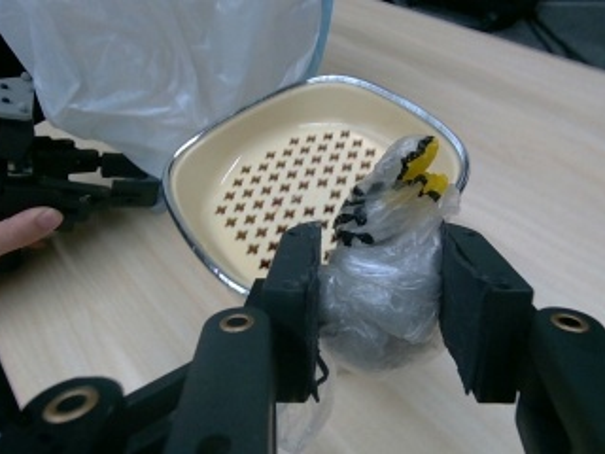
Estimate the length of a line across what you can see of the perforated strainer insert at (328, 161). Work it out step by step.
Physical span ≈ 14.7 cm
Endpoints: (186, 236), (422, 113)
Span in pixels = √((422 - 186)² + (236 - 113)²) = 266 px
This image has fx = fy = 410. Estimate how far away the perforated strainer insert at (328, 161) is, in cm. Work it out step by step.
Depth = focal length · physical span / span in pixels = 410 · 14.7 / 266 = 22.7 cm
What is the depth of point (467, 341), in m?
0.081
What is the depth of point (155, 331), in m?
0.310
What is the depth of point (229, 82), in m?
0.285
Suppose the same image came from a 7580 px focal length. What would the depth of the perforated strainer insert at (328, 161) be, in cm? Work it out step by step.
Depth = focal length · physical span / span in pixels = 7580 · 14.7 / 266 = 418.9 cm
